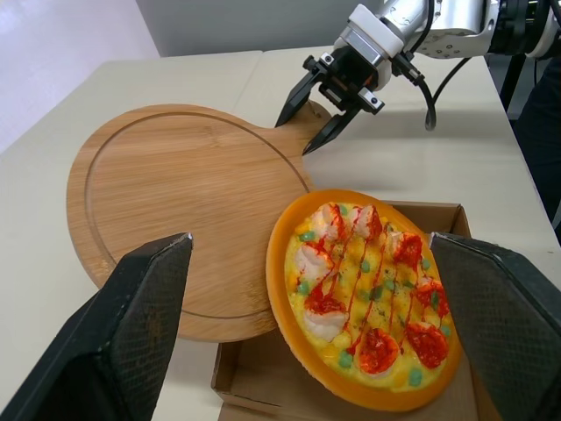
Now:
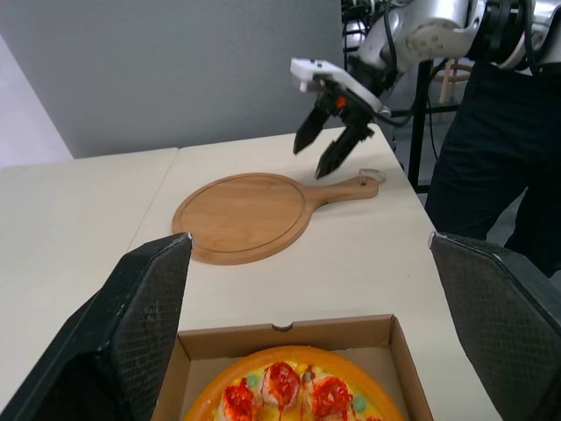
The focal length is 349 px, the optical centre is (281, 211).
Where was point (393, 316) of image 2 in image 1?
[459, 205]
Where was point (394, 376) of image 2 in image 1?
hidden
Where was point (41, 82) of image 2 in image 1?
out of view
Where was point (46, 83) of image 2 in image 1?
out of view
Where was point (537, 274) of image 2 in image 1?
on the gripper
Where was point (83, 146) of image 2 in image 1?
[172, 44]
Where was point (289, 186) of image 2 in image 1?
hidden
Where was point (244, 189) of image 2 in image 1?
hidden
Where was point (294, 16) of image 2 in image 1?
out of view
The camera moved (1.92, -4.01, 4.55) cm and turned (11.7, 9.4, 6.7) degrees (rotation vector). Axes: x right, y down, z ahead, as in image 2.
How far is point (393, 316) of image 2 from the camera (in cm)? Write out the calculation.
Match in image 1: (459, 205)
Lens distortion: small
With the camera's turn undone = (459, 205) rotated by (-11.7, -9.4, -6.7) degrees = (396, 258)
Shift in y = 258 - 316 = -58 px
Pixels from centre = 258 - 211 = 47 px
Depth = (focal length * move down - pixels from centre * move ahead) / shift = (349 * (-4.01) - 47 * 4.55) / (-58) = (-1399.49 - 213.85) / (-58) = -1613.34 / (-58) = 27.8 cm
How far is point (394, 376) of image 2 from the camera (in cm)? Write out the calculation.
Match in image 1: hidden, so can't triangulate
Depth by eye: about 26.9 cm
